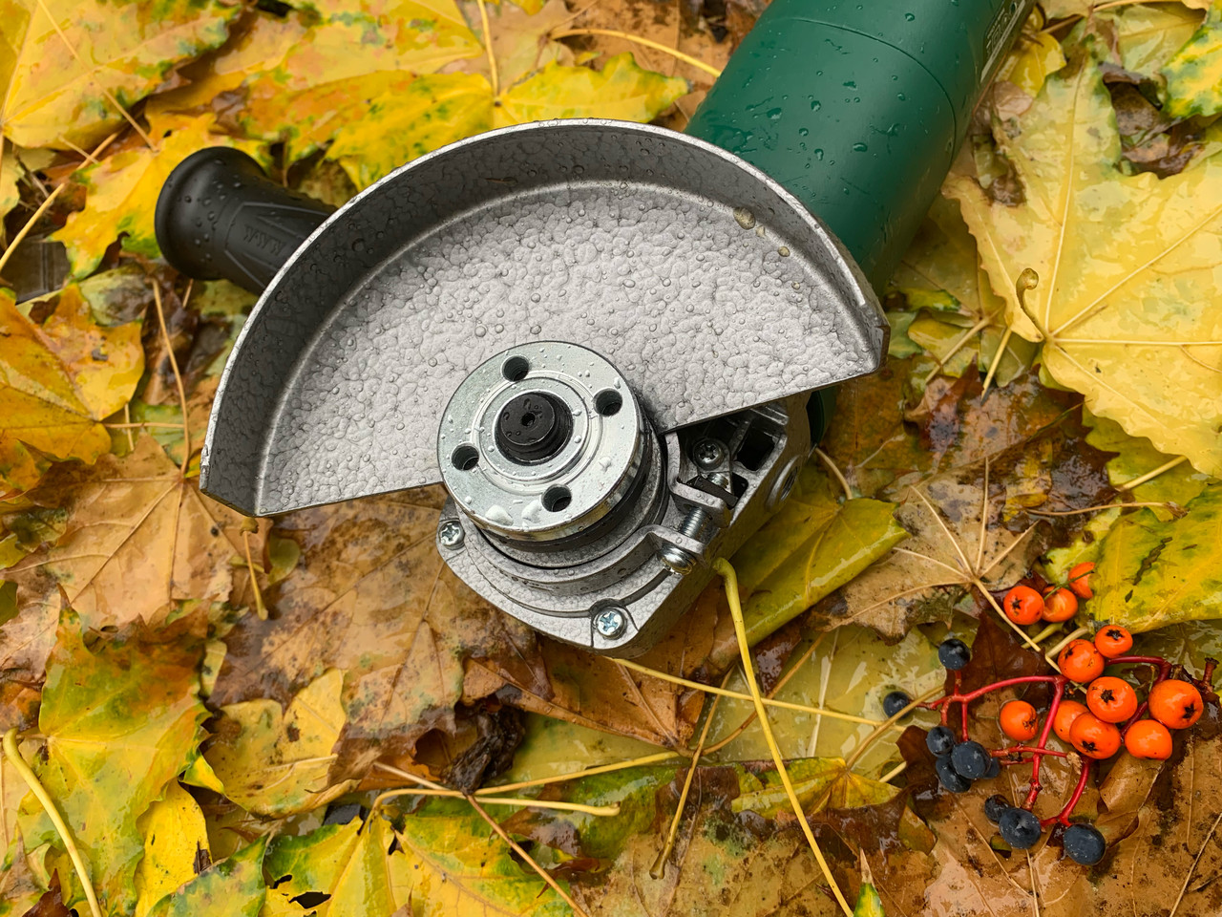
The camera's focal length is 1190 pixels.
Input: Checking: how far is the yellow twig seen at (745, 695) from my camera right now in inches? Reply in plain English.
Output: The camera is 10.9 inches from the yellow twig seen at (745, 695).
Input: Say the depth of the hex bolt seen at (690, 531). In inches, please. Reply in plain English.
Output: Approximately 9.5 inches.
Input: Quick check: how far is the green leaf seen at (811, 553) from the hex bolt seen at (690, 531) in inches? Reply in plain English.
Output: Roughly 1.9 inches.
